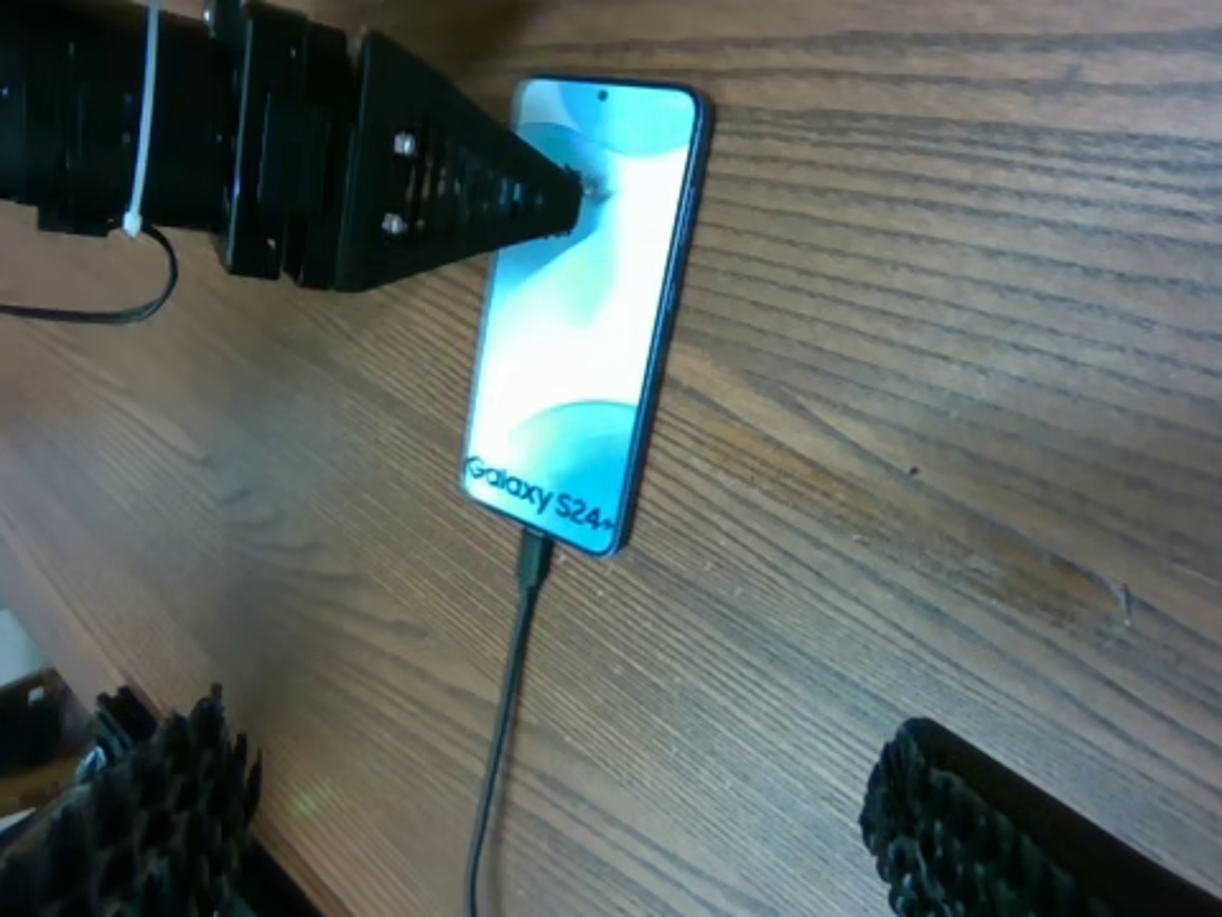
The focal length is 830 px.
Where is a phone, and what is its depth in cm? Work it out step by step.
Pixel: (584, 284)
Edge pixels: (550, 534), (617, 81)
Size in pixels = √((617 − 550)² + (534 − 81)²) = 458 px
True size ≈ 15.6 cm
Depth = focal length × true size / size in pixels = 830 × 15.6 / 458 = 28.3 cm
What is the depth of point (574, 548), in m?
0.31
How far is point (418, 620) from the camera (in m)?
0.36
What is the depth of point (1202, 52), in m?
0.18
